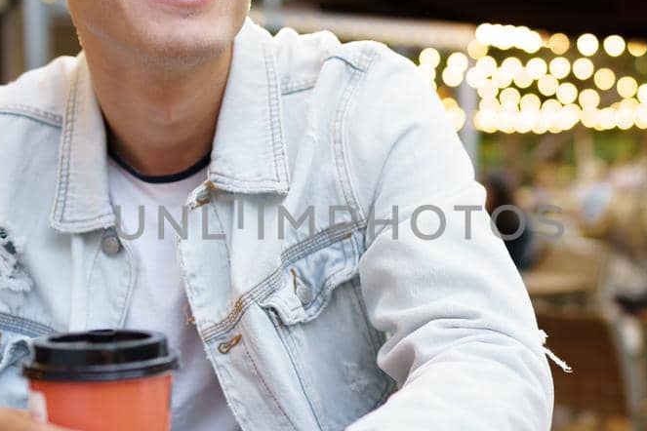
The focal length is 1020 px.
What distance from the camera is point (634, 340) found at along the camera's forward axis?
8.59 meters

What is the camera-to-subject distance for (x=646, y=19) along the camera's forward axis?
4.90 meters

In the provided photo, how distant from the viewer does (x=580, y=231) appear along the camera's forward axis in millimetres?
15484

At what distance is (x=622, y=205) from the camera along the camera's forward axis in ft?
45.8

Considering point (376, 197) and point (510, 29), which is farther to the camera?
point (510, 29)

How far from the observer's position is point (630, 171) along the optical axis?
21565 mm

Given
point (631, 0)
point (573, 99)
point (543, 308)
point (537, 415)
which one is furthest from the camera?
point (573, 99)

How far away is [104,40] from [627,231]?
11372 millimetres

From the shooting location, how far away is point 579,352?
11.6ft

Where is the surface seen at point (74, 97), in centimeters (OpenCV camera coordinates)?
(-38, -18, 158)

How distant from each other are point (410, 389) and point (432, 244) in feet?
0.90

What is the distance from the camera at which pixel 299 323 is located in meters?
1.43

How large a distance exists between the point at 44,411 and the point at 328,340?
67cm

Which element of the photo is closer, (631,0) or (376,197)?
(376,197)

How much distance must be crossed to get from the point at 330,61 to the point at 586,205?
15.9 metres

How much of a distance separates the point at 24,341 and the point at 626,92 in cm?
1662

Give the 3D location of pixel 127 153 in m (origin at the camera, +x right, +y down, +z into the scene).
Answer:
(-0.31, -0.10, 1.61)

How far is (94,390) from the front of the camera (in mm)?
806

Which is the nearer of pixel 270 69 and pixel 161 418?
pixel 161 418

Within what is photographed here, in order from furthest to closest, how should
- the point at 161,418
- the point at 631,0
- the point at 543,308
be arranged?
the point at 631,0
the point at 543,308
the point at 161,418

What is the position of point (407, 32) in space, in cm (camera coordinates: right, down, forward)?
(84, -182, 1014)

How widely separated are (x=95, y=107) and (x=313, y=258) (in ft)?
1.37

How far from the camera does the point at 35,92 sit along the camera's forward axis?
5.41 ft
